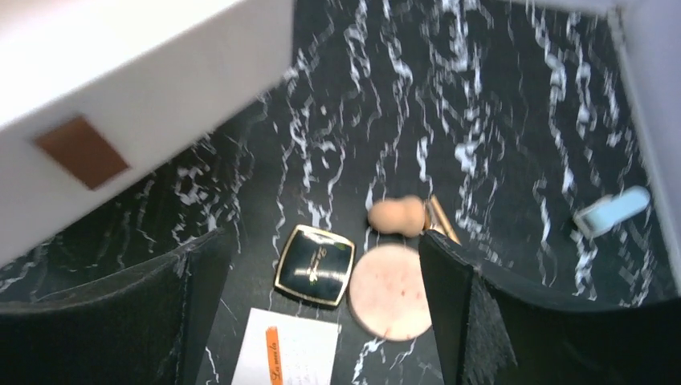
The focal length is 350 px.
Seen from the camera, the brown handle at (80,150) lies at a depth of 0.15 m.
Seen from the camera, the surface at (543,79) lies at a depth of 0.47 m.
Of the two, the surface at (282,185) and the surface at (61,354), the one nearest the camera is the surface at (61,354).
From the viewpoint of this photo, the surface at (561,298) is 0.08 m away.
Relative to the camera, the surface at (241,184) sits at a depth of 0.36 m.
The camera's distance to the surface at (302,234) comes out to 0.33 m.
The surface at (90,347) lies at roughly 0.07 m from the camera.
